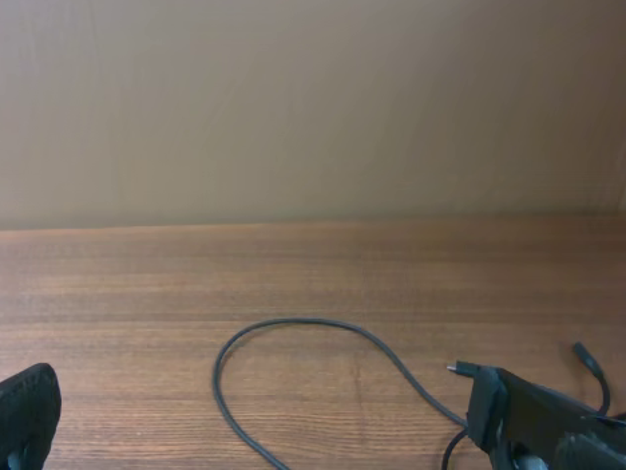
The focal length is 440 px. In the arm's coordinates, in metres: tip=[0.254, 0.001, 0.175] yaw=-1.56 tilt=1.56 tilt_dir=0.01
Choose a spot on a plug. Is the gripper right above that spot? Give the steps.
Plug: at (456, 370)
Spot straight below the gripper: below the picture
Offset right in the picture ≈ 0.146 m
Offset up in the picture ≈ 0.201 m
Picture right, in the arm's axes = (cos(yaw), sin(yaw)) = (cos(-1.56), sin(-1.56)) = (0.011, -1.000)
Picture up, in the arm's axes = (-sin(yaw), cos(yaw)) = (1.000, 0.011)
Move = offset right * picture right + offset up * picture up = 0.146 * (0.011, -1.000) + 0.201 * (1.000, 0.011) = (0.203, -0.144) m
New position = tip + move = (0.254, 0.001) + (0.203, -0.144) = (0.457, -0.143) m
Distance to move = sqrt(0.203^2 + (-0.144)^2) = 0.249 m
Lined up (within 0.02 m)? 0.249 >= 0.02, so no
